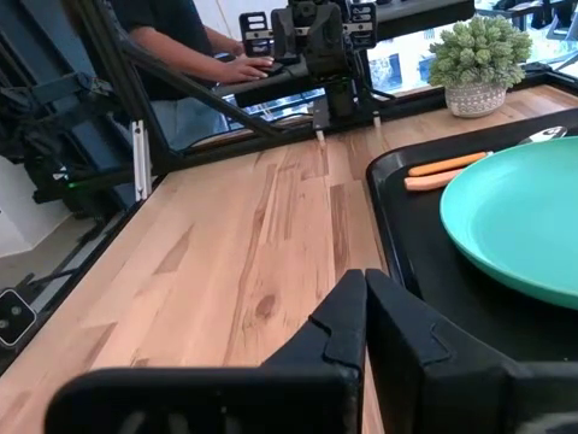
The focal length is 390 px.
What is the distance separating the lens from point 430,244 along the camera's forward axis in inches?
14.43

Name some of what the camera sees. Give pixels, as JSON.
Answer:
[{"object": "person", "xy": [178, 48]}]

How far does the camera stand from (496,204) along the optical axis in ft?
1.226

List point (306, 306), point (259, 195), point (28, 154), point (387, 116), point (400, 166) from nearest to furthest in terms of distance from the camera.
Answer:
point (306, 306) → point (400, 166) → point (259, 195) → point (387, 116) → point (28, 154)

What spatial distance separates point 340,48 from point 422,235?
0.958 ft

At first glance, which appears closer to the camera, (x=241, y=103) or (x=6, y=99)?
(x=6, y=99)

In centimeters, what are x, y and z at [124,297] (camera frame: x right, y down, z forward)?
(-17.8, 8.8, 44.7)

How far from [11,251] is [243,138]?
3.024m

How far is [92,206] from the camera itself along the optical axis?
332.4cm

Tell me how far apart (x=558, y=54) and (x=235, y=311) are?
3.835 meters

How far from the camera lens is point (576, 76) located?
1.963 feet

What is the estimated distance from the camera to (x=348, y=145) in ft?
2.169

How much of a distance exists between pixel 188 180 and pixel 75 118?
0.314 m

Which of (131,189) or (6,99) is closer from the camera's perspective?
(6,99)

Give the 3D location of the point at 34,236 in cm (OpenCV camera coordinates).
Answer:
(-188.8, 15.0, 311.4)

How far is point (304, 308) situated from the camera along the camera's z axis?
0.346m

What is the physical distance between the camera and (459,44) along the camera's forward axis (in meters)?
0.568

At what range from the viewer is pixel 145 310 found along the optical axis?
1.360ft
